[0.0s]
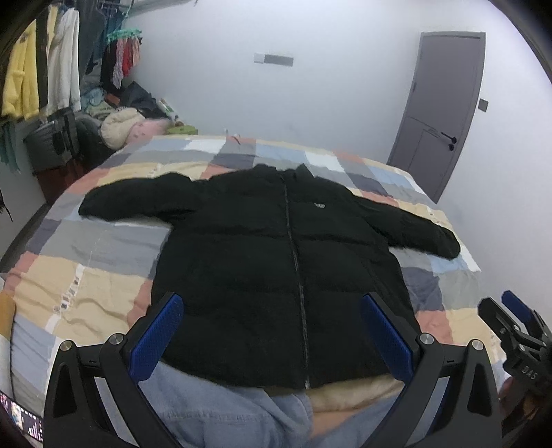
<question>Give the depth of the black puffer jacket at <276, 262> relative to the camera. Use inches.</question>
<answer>17.0</answer>
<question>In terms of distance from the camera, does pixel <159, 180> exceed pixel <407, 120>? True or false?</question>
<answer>false</answer>
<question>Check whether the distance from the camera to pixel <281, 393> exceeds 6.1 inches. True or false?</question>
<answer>true</answer>
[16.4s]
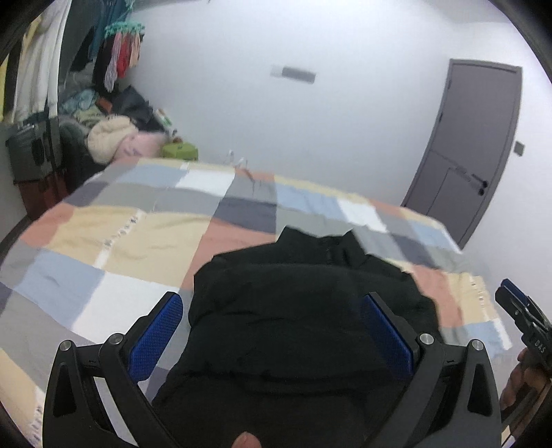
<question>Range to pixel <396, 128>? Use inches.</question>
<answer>58.9</answer>
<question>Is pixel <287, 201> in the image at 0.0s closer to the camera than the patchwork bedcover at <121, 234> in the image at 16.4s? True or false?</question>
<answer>false</answer>
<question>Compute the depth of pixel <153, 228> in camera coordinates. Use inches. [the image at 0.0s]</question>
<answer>20.0</answer>
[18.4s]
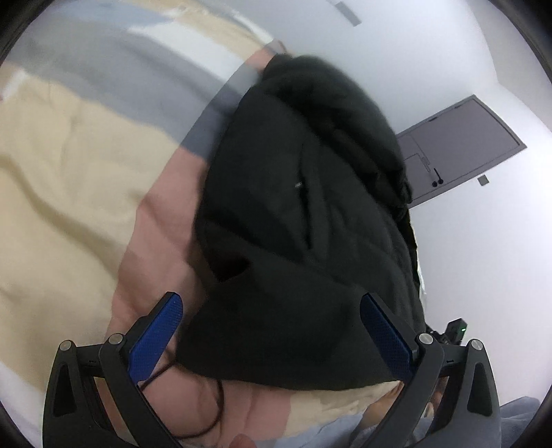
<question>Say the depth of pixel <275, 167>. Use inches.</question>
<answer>6.9</answer>
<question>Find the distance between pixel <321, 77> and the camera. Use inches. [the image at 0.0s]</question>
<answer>60.7</answer>
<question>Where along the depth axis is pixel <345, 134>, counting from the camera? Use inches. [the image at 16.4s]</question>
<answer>62.6</answer>
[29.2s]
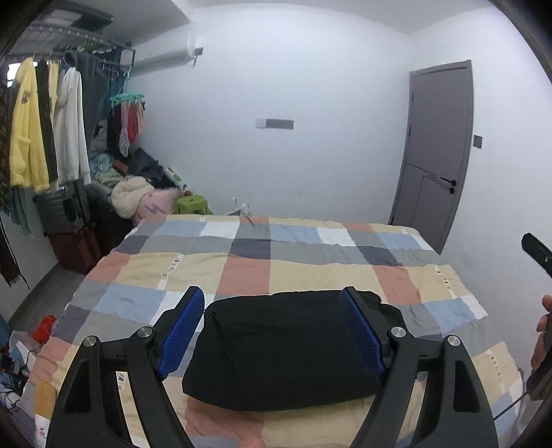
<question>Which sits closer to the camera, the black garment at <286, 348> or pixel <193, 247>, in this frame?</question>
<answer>black garment at <286, 348></answer>
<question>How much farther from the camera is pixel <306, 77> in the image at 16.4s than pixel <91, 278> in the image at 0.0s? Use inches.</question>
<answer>37.8</answer>
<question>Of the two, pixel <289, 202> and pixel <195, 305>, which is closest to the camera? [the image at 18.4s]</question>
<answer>pixel <195, 305></answer>
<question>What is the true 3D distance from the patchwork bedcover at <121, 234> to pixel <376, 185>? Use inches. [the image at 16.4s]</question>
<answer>80.2</answer>
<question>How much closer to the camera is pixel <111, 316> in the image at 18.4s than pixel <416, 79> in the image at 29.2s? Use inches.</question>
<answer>50.6</answer>
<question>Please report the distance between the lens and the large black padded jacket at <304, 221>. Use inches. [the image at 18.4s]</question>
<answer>6.5</answer>
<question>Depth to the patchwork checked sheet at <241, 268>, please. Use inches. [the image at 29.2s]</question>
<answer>32.9</answer>
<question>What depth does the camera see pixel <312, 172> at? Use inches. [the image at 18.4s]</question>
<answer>8.7</answer>
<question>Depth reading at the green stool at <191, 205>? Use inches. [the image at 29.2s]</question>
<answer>71.3</answer>
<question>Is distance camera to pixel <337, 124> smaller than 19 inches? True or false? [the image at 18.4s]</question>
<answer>true</answer>
